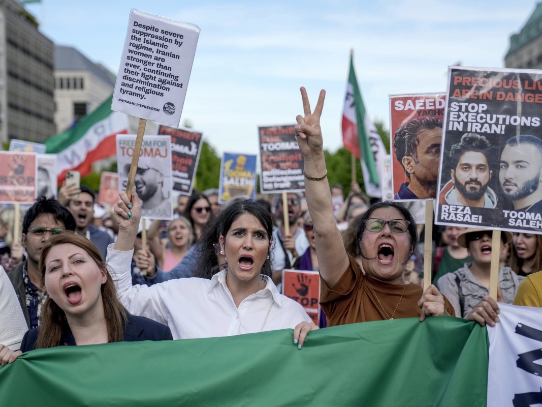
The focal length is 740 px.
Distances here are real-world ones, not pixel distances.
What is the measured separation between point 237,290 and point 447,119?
1.33 meters

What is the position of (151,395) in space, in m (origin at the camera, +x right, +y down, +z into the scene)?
(-0.53, 0.85, 3.31)

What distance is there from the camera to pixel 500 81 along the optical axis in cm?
358

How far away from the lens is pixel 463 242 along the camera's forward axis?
214 inches

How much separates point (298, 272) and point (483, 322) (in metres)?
2.74

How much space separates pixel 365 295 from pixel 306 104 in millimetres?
1016

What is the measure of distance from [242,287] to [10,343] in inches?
43.9

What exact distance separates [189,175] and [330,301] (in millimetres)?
5012

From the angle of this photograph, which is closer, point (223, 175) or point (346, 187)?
point (223, 175)

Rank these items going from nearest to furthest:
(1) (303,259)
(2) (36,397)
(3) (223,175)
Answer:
(2) (36,397) < (1) (303,259) < (3) (223,175)

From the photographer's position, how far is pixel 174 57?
400 cm

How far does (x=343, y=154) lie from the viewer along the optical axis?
59.5 m

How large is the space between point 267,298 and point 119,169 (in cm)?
348

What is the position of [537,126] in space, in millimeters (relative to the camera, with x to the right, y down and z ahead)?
(1285, -371, 3566)

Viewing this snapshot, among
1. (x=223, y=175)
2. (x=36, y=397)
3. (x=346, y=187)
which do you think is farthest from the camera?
(x=346, y=187)

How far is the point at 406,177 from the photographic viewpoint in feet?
12.9

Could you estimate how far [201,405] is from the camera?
3329 millimetres

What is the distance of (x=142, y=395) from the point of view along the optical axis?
331 centimetres

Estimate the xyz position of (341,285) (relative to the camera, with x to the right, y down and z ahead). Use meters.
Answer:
(0.34, 0.40, 3.63)

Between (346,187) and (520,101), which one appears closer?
(520,101)

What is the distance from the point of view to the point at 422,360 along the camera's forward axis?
3412 millimetres

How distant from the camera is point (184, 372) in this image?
3375 mm

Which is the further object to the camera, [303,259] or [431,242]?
[303,259]
